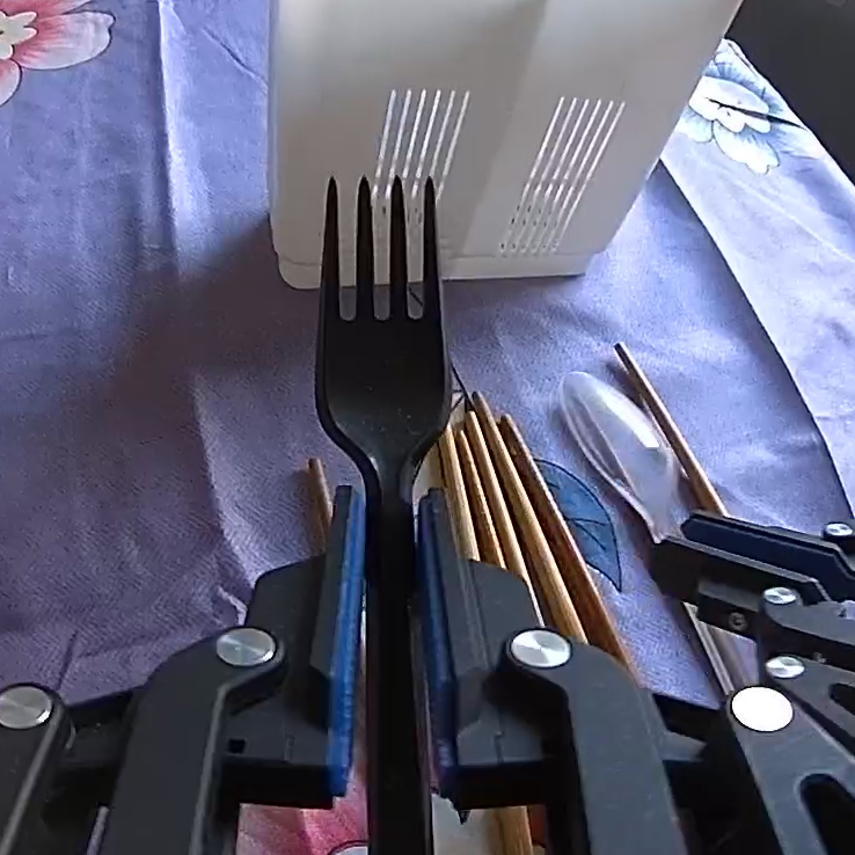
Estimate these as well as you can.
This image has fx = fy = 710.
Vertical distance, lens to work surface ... 21.4cm
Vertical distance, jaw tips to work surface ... 8.9cm
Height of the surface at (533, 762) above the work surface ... 13.7cm
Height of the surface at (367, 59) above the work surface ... 10.7cm
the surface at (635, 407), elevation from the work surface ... 0.0cm
